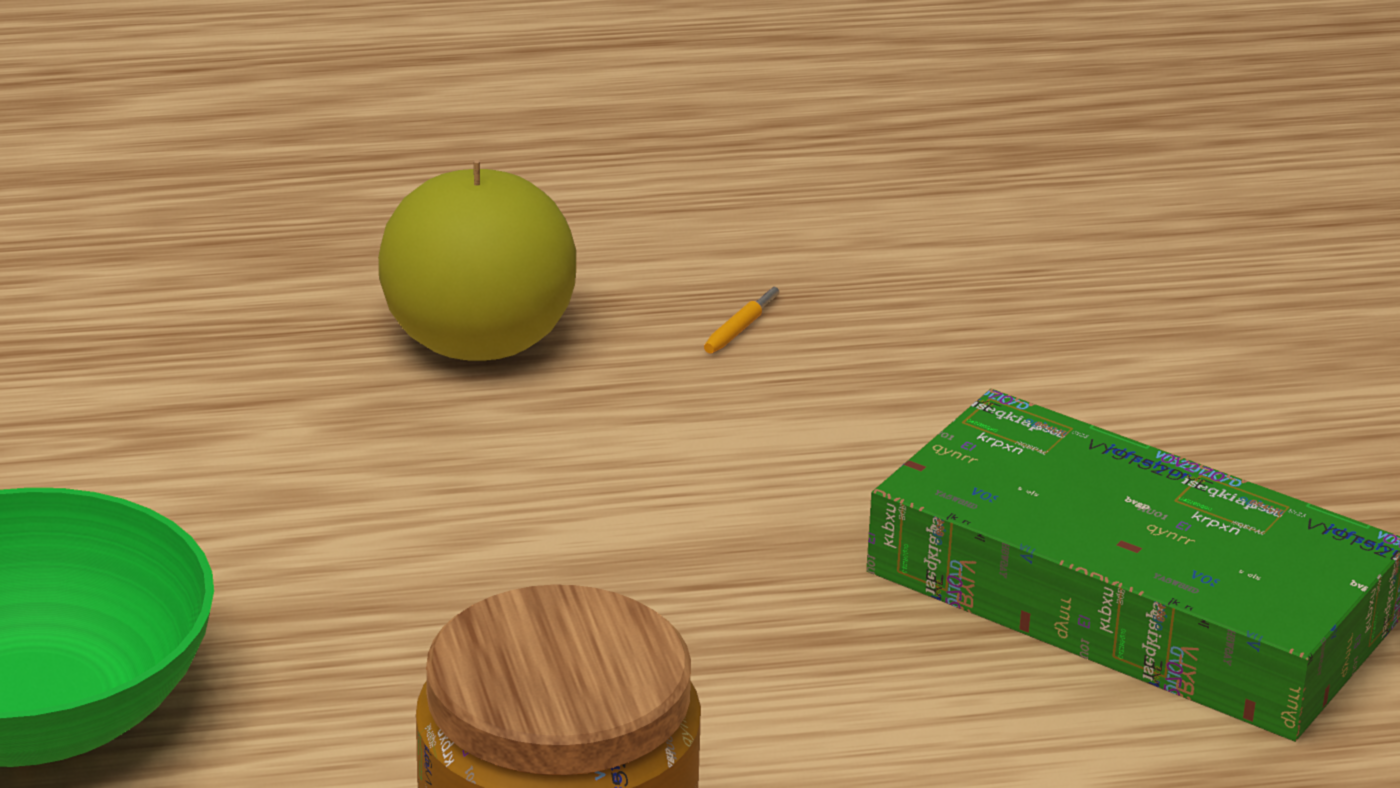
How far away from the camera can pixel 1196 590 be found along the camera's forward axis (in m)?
1.191

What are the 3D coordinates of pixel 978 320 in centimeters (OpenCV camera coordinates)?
(11.5, -3.0, 141.4)

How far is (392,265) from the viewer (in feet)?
4.418

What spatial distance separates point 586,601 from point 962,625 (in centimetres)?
21.1

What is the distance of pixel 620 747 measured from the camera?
1.016 m

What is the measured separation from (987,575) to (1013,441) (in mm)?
66

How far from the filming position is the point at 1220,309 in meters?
1.426

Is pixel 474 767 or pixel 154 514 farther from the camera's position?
pixel 154 514

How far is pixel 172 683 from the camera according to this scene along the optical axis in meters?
1.137

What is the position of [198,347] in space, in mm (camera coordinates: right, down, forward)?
(-202, -19, 1380)

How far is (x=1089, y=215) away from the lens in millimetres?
1491

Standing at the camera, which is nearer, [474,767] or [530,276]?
[474,767]

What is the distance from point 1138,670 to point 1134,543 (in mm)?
45

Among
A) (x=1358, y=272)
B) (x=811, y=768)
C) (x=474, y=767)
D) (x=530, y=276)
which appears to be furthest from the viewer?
(x=1358, y=272)

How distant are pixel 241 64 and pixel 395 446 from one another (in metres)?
0.336

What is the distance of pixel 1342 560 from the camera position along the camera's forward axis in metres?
1.209

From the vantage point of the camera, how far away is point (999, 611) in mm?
1229
